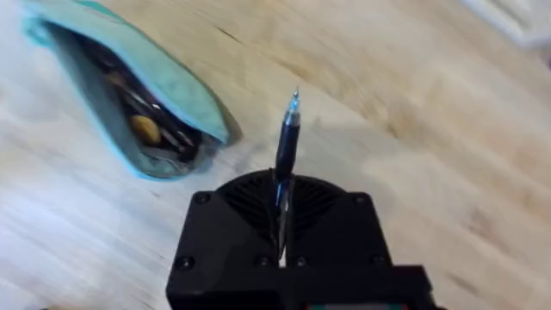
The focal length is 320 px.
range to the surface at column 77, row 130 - 379 mm.
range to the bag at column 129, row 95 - 342 mm.
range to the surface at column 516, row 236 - 386 mm.
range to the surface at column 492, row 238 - 386 mm.
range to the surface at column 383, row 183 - 383 mm.
